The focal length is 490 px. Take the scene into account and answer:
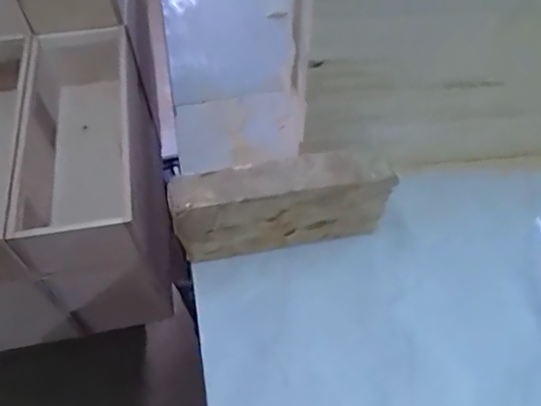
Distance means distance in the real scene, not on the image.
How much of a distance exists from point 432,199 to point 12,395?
924 mm

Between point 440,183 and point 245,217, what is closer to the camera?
point 245,217

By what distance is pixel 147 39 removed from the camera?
1.09m

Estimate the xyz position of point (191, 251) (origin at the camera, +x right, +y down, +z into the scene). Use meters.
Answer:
(-0.082, 0.051, 0.515)

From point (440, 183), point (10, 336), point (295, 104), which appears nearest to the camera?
point (440, 183)

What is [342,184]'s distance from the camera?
45.3cm

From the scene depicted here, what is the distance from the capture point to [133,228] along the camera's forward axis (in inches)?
21.15

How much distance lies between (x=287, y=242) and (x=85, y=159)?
0.30m

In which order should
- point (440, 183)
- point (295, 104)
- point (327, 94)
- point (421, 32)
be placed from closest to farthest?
point (421, 32)
point (327, 94)
point (440, 183)
point (295, 104)

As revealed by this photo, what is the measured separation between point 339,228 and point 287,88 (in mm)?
213

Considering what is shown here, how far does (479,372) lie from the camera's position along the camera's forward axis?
0.45 metres

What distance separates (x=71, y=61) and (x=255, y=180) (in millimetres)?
434

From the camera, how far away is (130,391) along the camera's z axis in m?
1.08

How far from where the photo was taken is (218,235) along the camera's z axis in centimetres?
48.4

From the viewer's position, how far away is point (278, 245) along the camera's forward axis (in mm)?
522

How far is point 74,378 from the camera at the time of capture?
104.8 centimetres

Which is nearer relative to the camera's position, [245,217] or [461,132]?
[245,217]

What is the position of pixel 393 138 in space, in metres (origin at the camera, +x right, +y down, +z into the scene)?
(0.136, -0.072, 0.546)

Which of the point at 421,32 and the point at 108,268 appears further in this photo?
the point at 108,268

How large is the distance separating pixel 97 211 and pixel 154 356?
25.92 inches

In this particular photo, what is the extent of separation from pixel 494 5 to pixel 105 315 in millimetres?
602

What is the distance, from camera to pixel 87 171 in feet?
2.04

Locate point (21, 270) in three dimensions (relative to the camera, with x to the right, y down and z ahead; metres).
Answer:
(-0.281, 0.076, 0.560)
